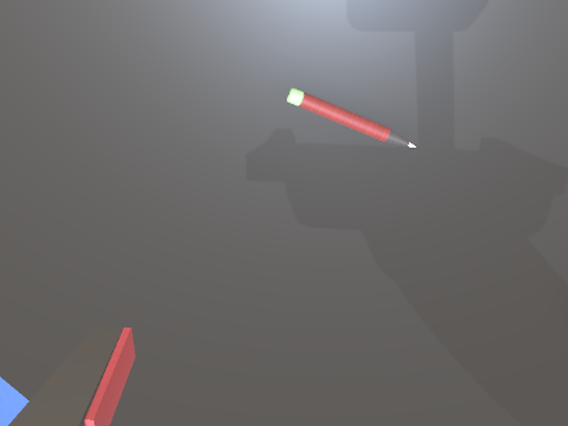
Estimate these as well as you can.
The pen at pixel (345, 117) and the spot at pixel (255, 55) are 3 in apart.
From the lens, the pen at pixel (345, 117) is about 15 in away.
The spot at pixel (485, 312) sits 19 in from the camera.
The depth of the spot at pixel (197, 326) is 20 in.
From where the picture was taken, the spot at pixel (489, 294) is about 18 in away.
